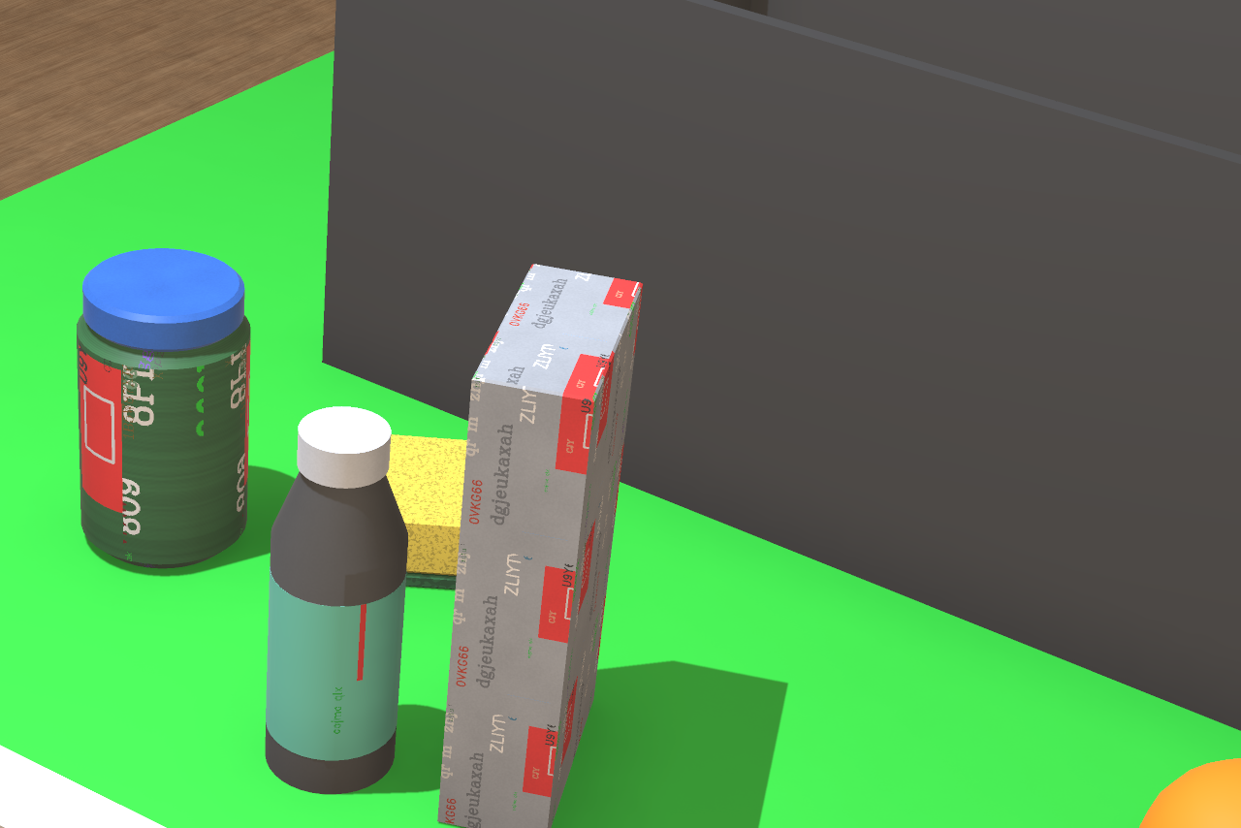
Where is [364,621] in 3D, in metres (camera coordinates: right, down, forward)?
(-0.085, 0.069, 0.730)

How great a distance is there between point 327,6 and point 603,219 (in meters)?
3.18

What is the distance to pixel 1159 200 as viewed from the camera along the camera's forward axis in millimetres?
782

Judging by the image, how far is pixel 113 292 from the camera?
0.82 m

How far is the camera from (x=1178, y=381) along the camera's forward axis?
2.643ft

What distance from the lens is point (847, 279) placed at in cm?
86.1

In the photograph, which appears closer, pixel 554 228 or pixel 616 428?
pixel 616 428

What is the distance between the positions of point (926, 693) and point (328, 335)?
334mm

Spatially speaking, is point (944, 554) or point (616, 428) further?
point (944, 554)

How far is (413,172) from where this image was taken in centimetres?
95.3

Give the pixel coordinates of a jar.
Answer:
[163,407]

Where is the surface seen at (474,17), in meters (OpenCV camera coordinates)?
(-0.060, -0.162, 0.904)

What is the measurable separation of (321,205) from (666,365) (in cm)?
31.9

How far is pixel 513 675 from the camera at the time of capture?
720 millimetres

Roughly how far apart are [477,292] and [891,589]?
0.22 meters

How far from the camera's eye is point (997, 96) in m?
0.80

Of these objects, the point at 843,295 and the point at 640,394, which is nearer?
the point at 843,295

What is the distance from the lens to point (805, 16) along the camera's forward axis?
1.27 metres
